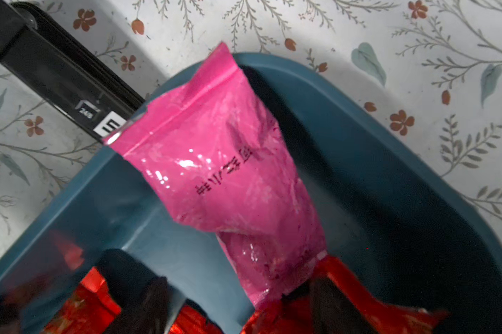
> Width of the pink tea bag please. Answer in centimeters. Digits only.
4.9
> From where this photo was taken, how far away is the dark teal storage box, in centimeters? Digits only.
14.4
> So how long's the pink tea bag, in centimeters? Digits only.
9.5
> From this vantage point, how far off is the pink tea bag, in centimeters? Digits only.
8.8
